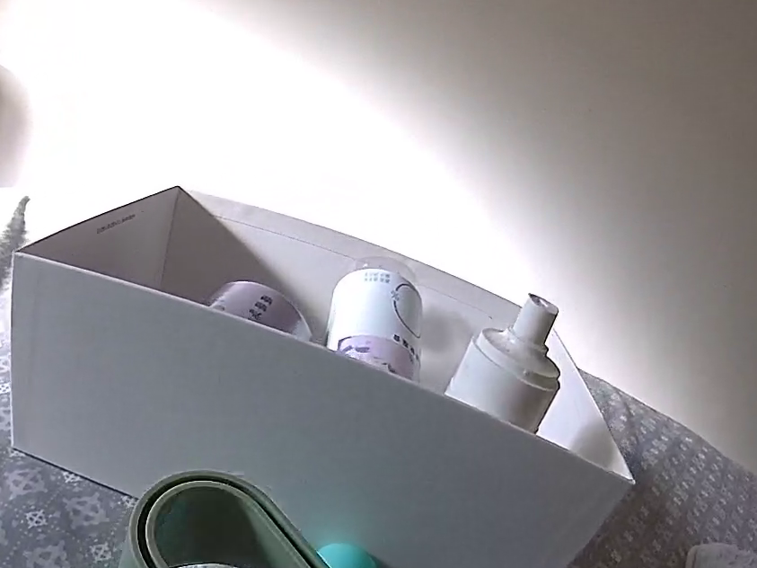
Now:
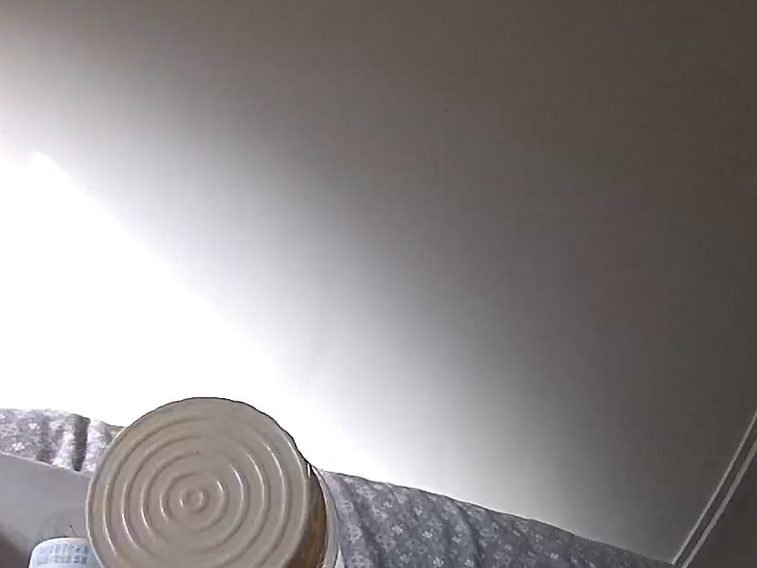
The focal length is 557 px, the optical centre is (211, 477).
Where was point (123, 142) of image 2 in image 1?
[315, 69]
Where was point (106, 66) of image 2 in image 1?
[297, 2]
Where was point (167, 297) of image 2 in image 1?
[354, 207]
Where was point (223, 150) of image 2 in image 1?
[405, 83]
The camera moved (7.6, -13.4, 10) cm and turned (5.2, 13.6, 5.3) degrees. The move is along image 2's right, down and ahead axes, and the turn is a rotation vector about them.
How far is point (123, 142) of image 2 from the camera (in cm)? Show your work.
Match in image 1: (315, 69)
Lens distortion: too large to triangulate
Depth ≈ 87.5 cm
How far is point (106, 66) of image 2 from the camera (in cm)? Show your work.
Match in image 1: (297, 2)
Lens distortion: too large to triangulate
Depth ≈ 80.1 cm
